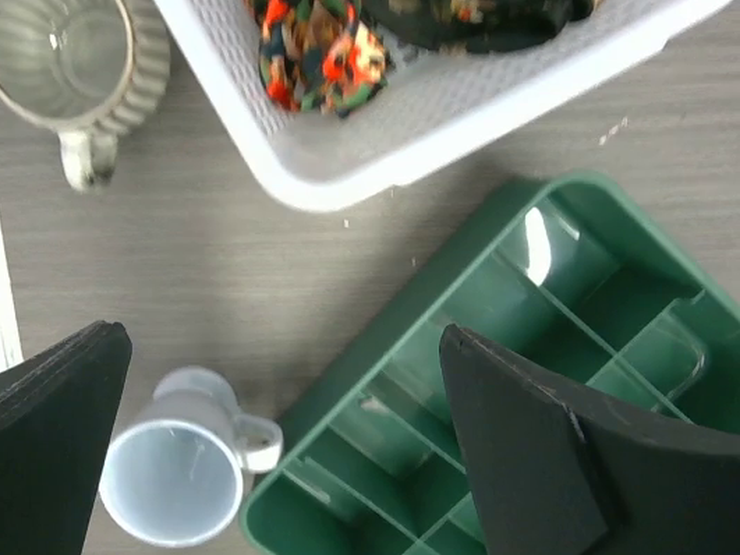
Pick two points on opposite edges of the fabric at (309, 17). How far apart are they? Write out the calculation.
Actual size ≈ 5.5 cm
Opposite edges: (260, 28), (359, 7)
Apparent size = √((359 − 260)² + (28 − 7)²) = 101 px
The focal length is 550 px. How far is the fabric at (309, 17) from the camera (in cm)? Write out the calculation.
Depth = focal length × actual size / apparent size = 550 × 5.5 / 101 = 30.0 cm
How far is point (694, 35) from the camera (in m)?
0.356
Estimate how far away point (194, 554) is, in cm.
44.8
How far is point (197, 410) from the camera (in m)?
0.334
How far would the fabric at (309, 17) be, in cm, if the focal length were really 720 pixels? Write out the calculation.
Depth = focal length × actual size / apparent size = 720 × 5.5 / 101 = 39.2 cm
